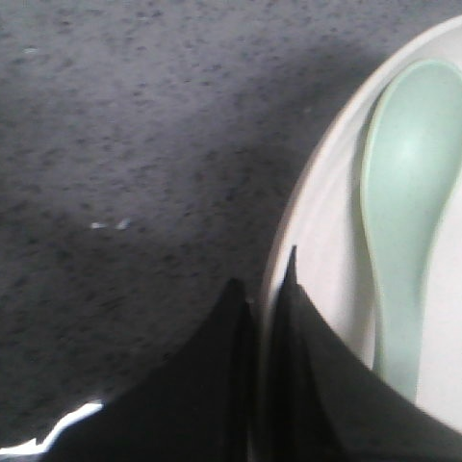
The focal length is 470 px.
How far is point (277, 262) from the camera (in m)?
0.121
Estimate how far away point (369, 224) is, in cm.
17.4
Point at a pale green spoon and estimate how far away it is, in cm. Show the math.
Position in the image: (423, 115)
Edge pixels: (376, 337), (435, 60)
Size in the image = √((435 - 376)² + (337 - 60)²) = 283 px
Physical size ≈ 10.4 cm
Distance from the camera = focal length · physical size / size in the image = 470 · 10.4 / 283 = 17.3 cm
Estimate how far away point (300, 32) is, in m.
0.225
